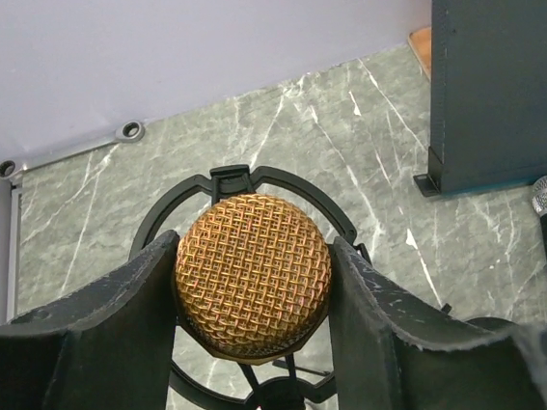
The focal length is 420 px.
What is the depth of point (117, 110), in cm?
60.1
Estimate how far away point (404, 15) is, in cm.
57.9
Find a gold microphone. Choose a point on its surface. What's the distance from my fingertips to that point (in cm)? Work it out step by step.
Where the fingertips would meet: at (258, 243), depth ~ 14.9 cm
Gold microphone: at (252, 268), depth ~ 11.1 cm
Forward = object depth - fingertip depth = 11.1 - 14.9 = -3.8 cm
Right of the fingertips ~ 0.0 cm
Down from the fingertips ~ 0.2 cm
Distance = sqrt(forward**2 + right**2 + down**2) = sqrt((-3.8)**2 + 0.0**2 + 0.2**2) = 3.8 cm
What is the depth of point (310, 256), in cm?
11.8
